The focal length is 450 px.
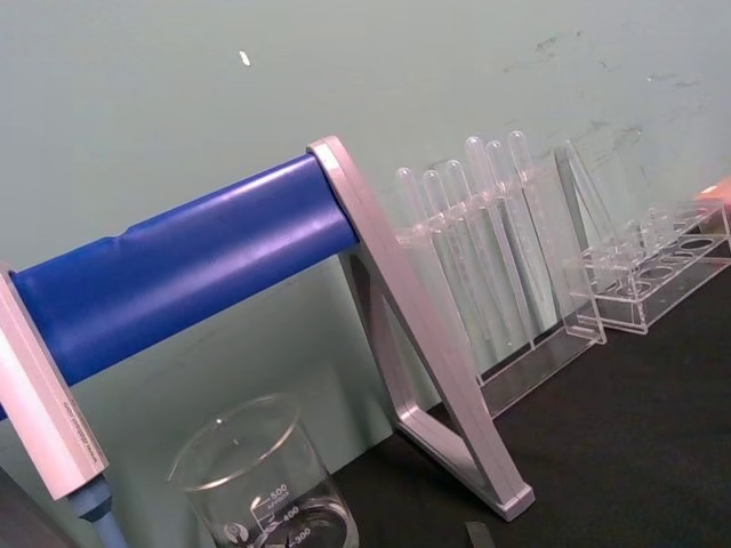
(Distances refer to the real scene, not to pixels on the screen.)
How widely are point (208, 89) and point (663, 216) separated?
0.608m

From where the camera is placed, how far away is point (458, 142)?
501 mm

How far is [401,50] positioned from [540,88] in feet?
0.627

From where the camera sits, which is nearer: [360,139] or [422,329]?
[422,329]

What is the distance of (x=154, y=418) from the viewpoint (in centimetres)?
38.3

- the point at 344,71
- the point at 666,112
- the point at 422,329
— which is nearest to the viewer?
the point at 422,329

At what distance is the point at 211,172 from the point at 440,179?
0.236m

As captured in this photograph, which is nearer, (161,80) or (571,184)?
(161,80)

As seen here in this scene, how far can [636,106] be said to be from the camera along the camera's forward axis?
60.7 cm

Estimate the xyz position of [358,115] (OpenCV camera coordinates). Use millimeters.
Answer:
(-9, -153, 453)

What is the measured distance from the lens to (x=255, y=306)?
1.356ft

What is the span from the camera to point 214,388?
0.402 metres

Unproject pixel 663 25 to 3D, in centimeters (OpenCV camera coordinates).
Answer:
(40.5, -33.1, 61.1)

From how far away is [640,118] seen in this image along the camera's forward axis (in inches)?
24.08

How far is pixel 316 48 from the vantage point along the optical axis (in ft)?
1.423

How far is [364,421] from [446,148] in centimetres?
30.6

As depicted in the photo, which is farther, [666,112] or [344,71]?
[666,112]

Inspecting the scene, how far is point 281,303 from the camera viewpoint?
422 millimetres

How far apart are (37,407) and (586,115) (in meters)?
0.624

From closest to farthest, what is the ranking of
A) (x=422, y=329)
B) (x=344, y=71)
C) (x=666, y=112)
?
(x=422, y=329), (x=344, y=71), (x=666, y=112)

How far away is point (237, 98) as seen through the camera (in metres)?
0.404

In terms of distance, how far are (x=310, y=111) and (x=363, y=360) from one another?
254 millimetres

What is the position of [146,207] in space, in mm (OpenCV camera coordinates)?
(-189, -51, 384)
